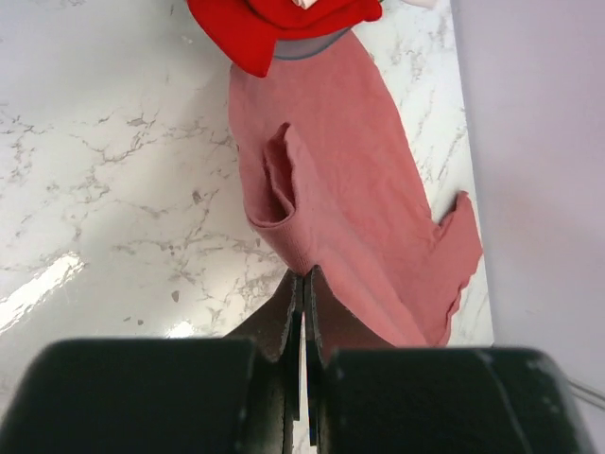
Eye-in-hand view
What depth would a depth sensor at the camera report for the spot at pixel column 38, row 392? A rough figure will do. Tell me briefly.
Maybe 31 mm.

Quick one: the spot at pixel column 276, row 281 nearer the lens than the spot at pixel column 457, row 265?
Yes.

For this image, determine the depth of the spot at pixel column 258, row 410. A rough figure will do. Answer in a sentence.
It's about 43 mm away.

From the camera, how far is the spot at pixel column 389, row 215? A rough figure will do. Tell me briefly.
Around 473 mm.

